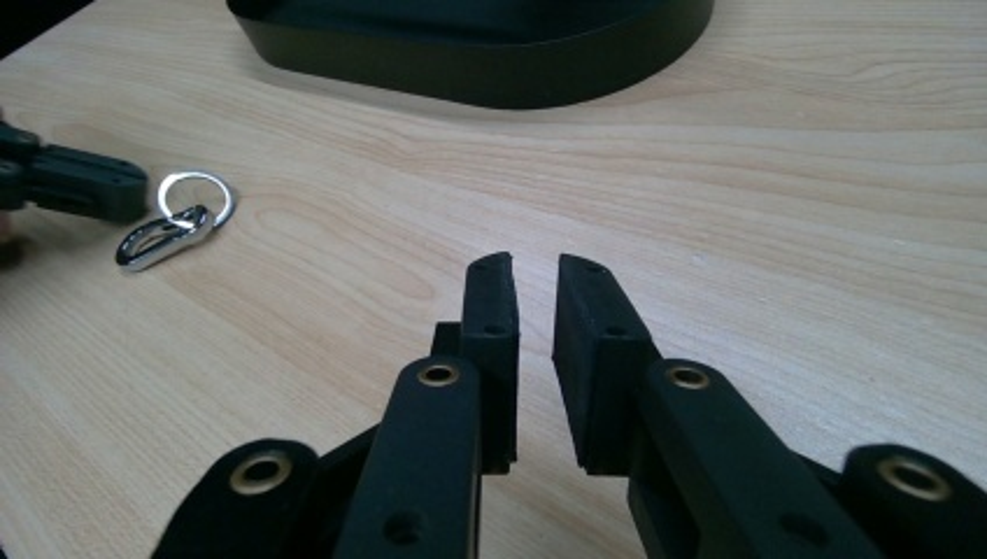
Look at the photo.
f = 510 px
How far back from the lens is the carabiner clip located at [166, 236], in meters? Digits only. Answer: 0.228
